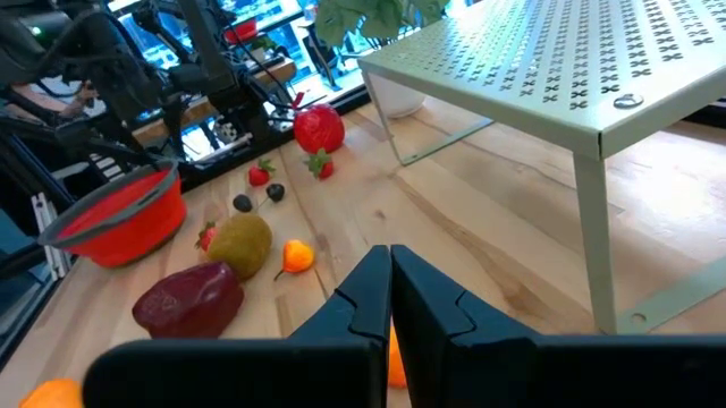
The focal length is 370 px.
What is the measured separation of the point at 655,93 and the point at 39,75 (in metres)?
0.484

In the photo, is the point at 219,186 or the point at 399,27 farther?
the point at 219,186

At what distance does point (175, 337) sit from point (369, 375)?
30.8 centimetres

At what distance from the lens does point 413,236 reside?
0.340m

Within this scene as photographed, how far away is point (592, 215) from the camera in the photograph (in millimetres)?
160

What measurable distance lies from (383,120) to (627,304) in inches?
12.02

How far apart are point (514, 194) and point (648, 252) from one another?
0.380ft

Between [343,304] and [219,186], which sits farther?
[219,186]

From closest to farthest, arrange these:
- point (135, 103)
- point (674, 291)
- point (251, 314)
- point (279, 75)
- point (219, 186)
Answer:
point (674, 291)
point (251, 314)
point (135, 103)
point (219, 186)
point (279, 75)

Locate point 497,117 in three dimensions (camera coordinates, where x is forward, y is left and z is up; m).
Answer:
(0.190, -0.070, 0.043)

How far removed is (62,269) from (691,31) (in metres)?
0.752

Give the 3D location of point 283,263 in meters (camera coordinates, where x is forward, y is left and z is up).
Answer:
(0.378, 0.079, -0.064)

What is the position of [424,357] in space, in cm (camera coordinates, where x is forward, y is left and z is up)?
(7.2, -1.3, -3.1)

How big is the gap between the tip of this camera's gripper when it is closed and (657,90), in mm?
122

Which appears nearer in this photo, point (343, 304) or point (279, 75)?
point (343, 304)

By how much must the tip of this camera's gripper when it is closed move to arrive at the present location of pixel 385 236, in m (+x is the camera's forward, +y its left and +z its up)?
(0.246, -0.013, -0.015)

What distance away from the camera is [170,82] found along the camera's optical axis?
48.3cm

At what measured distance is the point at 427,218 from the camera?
35.5cm

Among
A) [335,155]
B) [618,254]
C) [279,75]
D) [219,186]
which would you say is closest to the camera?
[618,254]

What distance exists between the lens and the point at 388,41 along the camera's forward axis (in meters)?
0.483

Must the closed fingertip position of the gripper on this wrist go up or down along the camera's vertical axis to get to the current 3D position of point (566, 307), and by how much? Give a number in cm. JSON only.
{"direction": "down", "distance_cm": 4.8}

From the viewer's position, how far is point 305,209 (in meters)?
0.455

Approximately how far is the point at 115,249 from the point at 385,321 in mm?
515

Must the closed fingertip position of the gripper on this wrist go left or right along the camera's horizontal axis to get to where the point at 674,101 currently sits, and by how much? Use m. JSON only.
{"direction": "right", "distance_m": 0.105}

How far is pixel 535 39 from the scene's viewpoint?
0.240m

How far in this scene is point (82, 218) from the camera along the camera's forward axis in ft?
1.763

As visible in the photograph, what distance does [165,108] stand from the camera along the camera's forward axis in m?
0.475
